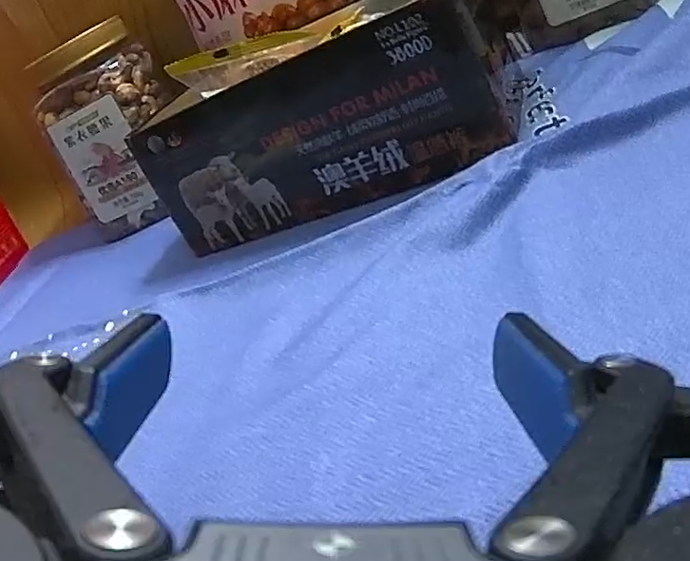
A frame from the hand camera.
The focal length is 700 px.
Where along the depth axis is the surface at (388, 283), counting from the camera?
0.28 m.
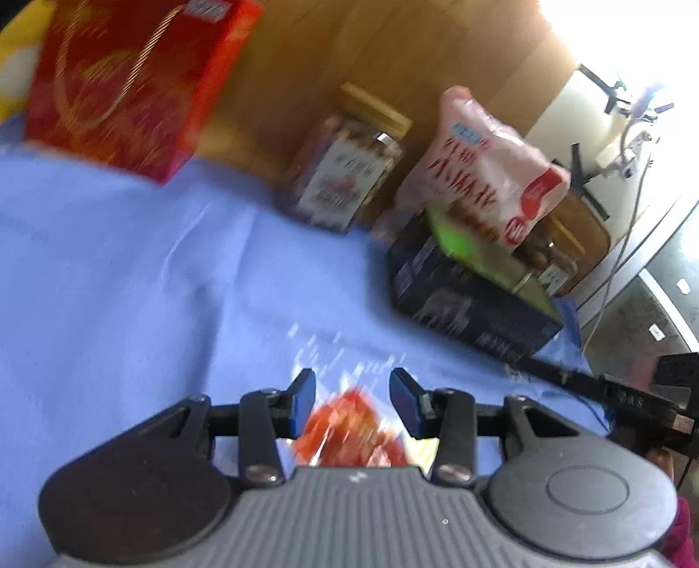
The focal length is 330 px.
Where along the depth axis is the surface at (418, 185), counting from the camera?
0.39 m.
